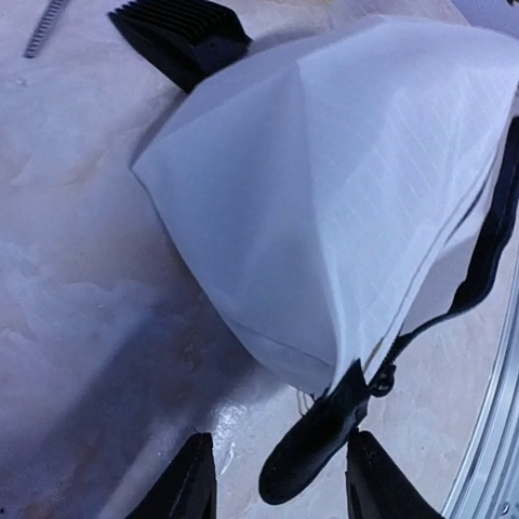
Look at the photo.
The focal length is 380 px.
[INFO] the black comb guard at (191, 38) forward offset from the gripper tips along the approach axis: 11.4 centimeters.
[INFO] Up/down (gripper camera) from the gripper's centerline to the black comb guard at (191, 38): Up.
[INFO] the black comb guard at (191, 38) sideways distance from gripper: Left 3.8 centimeters.
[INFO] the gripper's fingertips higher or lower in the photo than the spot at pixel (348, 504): Higher.
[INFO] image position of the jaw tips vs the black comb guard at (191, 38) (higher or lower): Lower.
